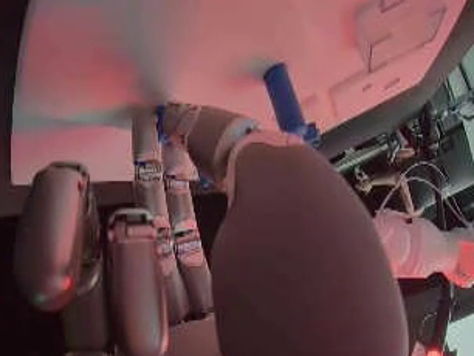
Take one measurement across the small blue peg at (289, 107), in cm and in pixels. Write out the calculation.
Real span ≈ 1.6 cm
Edge pixels: (275, 115), (300, 102)
Apparent span = √((300 − 275)² + (115 − 102)²) = 28 px
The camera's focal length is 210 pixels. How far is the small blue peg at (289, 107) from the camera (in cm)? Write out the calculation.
Distance = focal length × real span ÷ apparent span = 210 × 1.6 ÷ 28 = 12.0 cm
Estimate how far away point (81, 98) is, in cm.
9.2
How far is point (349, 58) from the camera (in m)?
0.145
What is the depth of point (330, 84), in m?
0.179
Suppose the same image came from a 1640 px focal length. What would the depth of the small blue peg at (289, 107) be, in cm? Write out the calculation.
Distance = focal length × real span ÷ apparent span = 1640 × 1.6 ÷ 28 = 93.7 cm
